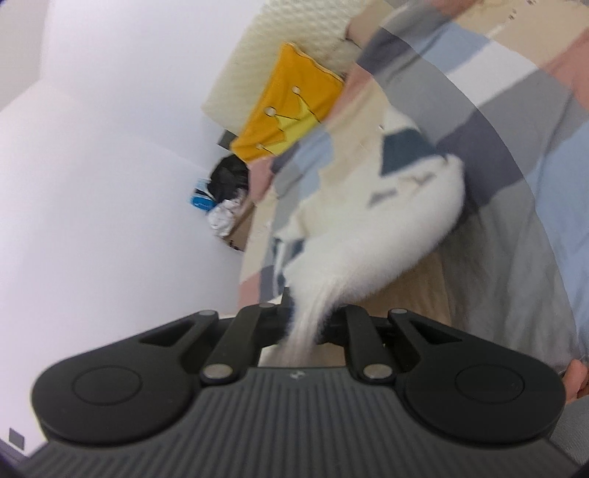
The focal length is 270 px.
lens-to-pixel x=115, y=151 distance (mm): 1444
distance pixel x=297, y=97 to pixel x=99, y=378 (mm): 1168
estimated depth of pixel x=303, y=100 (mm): 1047
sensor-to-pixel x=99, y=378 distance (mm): 44
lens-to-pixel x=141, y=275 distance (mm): 1288
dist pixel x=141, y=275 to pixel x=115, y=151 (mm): 848
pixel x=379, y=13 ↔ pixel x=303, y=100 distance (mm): 486
